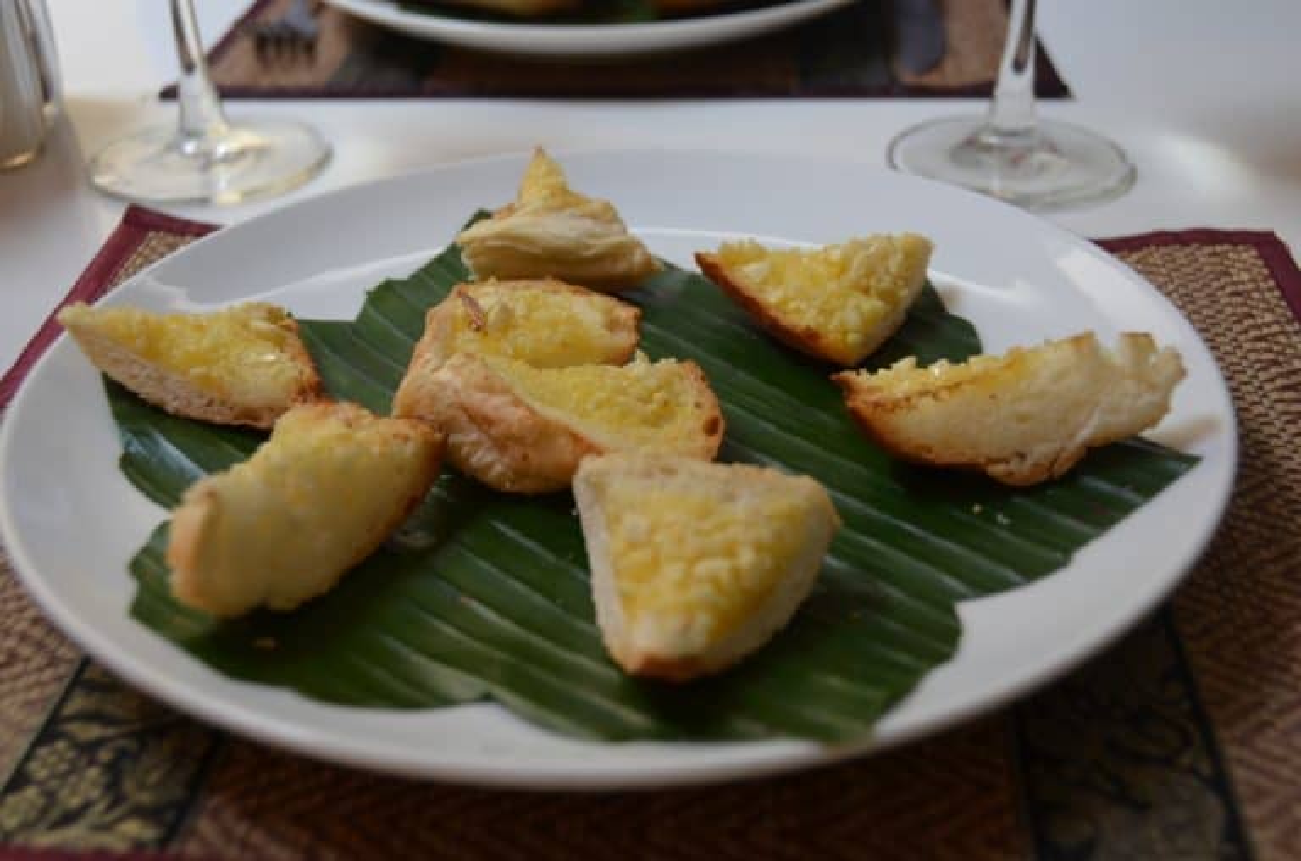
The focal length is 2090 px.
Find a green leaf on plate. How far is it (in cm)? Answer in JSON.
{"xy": [532, 553], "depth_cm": 41.6}
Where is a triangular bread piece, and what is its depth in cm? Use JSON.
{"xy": [697, 558], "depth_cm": 37.9}
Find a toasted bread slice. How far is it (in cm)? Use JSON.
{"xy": [1017, 404], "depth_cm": 42.5}
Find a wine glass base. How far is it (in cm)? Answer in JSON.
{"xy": [1015, 161], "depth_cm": 63.4}
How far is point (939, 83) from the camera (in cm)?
70.4
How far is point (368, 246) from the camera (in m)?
0.537
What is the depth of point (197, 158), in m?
0.657
